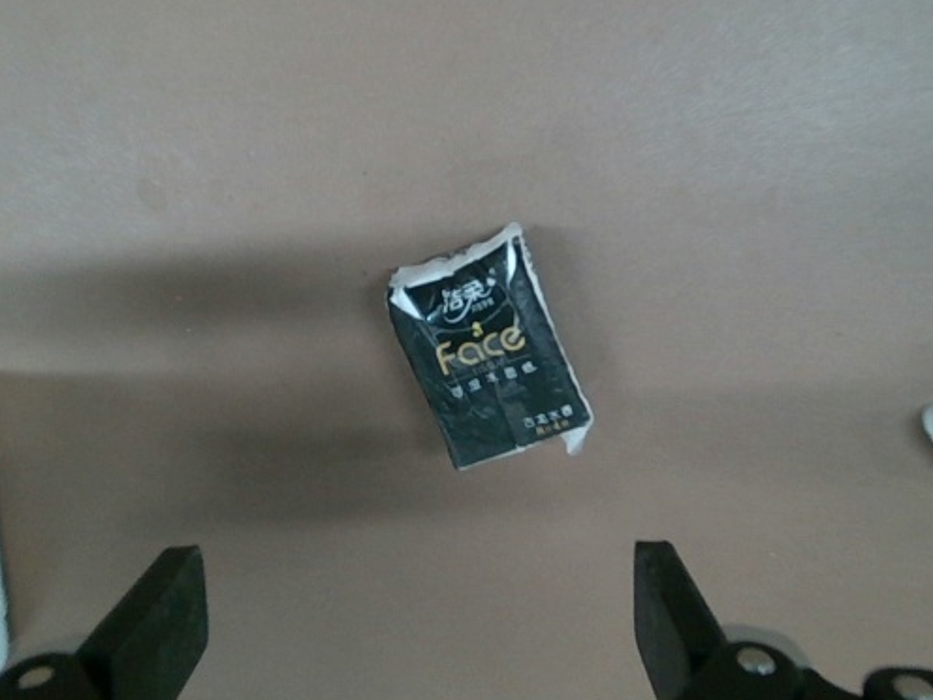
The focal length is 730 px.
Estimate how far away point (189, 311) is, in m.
0.29
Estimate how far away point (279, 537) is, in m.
0.30
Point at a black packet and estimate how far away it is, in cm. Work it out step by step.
Pixel: (471, 320)
Edge pixels: (450, 258), (523, 449)
Size in pixels = √((523 − 450)² + (449 − 258)²) = 204 px
Physical size ≈ 7.3 cm
Distance from the camera = focal length × physical size / size in pixels = 730 × 7.3 / 204 = 26.1 cm
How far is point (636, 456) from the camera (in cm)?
28.4
